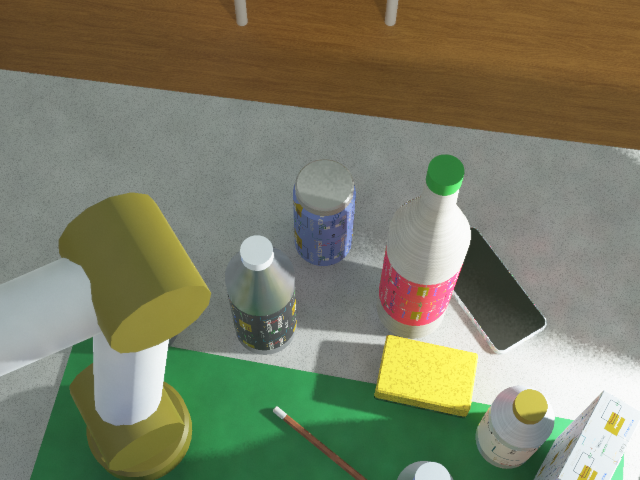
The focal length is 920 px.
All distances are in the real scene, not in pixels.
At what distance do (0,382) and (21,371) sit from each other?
0.02 meters

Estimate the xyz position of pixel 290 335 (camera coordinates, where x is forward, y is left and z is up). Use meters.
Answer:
(0.987, 0.032, -0.102)

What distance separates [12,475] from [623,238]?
71.9 cm

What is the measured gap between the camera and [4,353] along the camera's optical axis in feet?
2.10

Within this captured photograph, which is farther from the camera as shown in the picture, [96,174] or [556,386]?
[96,174]

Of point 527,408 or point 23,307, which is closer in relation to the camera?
point 23,307

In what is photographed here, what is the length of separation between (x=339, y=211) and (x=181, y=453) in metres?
0.29

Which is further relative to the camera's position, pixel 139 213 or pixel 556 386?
pixel 556 386

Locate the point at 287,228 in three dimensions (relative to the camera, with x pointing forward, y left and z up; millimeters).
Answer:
(1068, 38, 13)

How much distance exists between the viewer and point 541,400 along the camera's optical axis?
33.28 inches

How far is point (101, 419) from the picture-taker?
83.9cm

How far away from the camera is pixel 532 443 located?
86.4 cm

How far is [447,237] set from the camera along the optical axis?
82.1 centimetres

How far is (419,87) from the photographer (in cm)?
227.8

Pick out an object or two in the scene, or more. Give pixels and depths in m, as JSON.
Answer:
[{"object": "bottle", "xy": [262, 296], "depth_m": 0.870}, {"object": "jar", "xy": [323, 212], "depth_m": 0.929}]

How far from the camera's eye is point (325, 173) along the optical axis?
3.093 ft

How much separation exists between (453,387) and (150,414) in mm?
314

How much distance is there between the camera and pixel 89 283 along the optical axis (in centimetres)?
63.3
